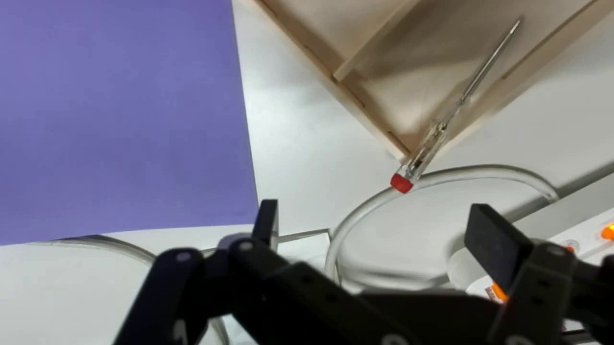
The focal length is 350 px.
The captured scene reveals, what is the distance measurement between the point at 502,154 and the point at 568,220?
2.74 inches

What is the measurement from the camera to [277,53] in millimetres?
249

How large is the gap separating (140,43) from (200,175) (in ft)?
0.35

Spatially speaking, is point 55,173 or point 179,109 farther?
point 55,173

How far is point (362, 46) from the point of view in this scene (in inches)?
9.48

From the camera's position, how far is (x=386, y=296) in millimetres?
96

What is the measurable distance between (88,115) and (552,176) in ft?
1.21

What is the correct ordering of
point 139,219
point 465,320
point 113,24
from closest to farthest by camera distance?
point 465,320 → point 113,24 → point 139,219

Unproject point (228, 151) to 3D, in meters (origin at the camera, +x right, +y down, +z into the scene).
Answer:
(-0.064, -0.018, 0.281)

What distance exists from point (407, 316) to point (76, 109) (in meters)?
0.28

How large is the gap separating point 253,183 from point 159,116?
0.09 metres

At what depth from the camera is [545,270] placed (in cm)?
9.7

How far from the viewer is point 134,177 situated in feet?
0.95

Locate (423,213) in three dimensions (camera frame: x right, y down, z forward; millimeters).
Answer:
(98, 34, 301)

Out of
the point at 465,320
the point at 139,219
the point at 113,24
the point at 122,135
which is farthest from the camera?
the point at 139,219

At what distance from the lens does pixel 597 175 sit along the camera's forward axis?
28.6 cm

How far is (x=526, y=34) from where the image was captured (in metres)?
0.24

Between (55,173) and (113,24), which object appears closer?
(113,24)

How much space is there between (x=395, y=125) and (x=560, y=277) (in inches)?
7.33

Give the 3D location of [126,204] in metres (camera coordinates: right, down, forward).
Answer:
(-0.155, 0.026, 0.301)

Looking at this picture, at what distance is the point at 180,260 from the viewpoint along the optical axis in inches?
4.11

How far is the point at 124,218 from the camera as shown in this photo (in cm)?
30.6

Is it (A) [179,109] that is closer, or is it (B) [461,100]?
(B) [461,100]
